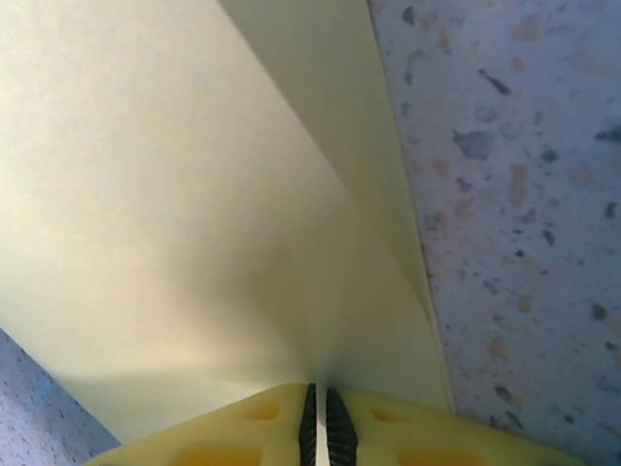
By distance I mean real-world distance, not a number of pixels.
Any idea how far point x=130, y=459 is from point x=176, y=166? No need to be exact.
about 4 centimeters

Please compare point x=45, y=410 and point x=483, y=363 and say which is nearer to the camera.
point x=483, y=363

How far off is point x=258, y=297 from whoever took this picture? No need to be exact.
about 9 centimeters

